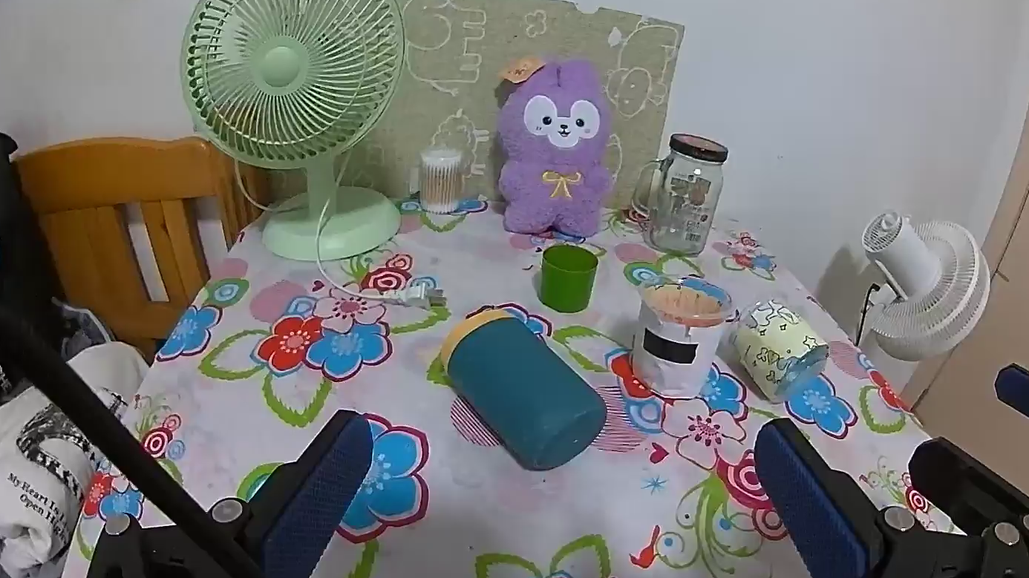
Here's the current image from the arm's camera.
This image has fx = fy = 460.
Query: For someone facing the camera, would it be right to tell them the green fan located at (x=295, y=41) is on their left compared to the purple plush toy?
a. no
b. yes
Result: a
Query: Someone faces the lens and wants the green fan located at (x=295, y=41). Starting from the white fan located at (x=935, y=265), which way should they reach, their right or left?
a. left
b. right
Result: b
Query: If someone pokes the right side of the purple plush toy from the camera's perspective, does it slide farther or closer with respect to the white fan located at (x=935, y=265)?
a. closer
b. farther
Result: b
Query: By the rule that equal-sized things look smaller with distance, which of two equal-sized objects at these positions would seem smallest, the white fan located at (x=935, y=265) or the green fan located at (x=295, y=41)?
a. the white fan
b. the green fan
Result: a
